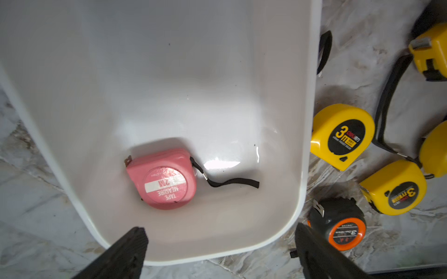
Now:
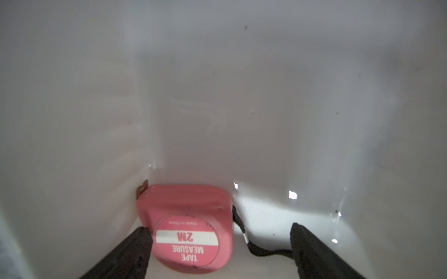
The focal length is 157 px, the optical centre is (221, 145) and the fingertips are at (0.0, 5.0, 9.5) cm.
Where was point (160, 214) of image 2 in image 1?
[144, 172]
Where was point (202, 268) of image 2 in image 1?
[180, 201]
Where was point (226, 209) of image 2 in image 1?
[185, 158]
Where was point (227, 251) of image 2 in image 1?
[193, 185]
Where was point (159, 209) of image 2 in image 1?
[142, 169]
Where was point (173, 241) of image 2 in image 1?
[157, 188]
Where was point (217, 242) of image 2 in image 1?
[185, 180]
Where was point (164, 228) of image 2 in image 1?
[148, 181]
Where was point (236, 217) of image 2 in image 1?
[195, 164]
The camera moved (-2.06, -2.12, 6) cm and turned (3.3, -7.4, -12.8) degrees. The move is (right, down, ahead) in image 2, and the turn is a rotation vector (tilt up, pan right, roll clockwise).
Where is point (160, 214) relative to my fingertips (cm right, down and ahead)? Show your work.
Same point in image 1: (144, 172)
Lens distortion: small
With the camera's turn undone = (144, 172) rotated by (-3.3, 7.4, 12.8) degrees = (162, 165)
Shift in y = 165 - 214 = -49 px
Pixels from centre = 165 - 145 = 20 px
Depth = (focal length · move down - pixels from centre · move ahead) / shift = (157 · (-2.12) - 20 · 6) / (-49) = (-332.84 - 120) / (-49) = -452.84 / (-49) = 9.2 cm
Right of the camera ≈ -3.5 cm
Down from the camera ≈ 3.8 cm
Offset = (right, down, depth) - fingertips = (-3.5, 3.8, 9.2) - (0.0, 5.0, 9.5) = (-3.5, -1.2, -0.3) cm
Between the fingers? maybe
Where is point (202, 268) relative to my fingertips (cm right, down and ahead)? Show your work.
Same point in image 1: (180, 201)
Lens distortion: small
With the camera's turn undone = (180, 201) rotated by (-3.3, 7.4, 12.8) degrees = (188, 201)
Shift in y = 201 - 268 = -67 px
Pixels from centre = 201 - 145 = 56 px
Depth = (focal length · move down - pixels from centre · move ahead) / shift = (157 · (-2.12) - 56 · 6) / (-67) = (-332.84 - 336) / (-67) = -668.84 / (-67) = 10.0 cm
Right of the camera ≈ -1.2 cm
Down from the camera ≈ 7.4 cm
Offset = (right, down, depth) - fingertips = (-1.2, 7.4, 10.0) - (0.0, 5.0, 9.5) = (-1.2, 2.4, 0.5) cm
Between the fingers? no
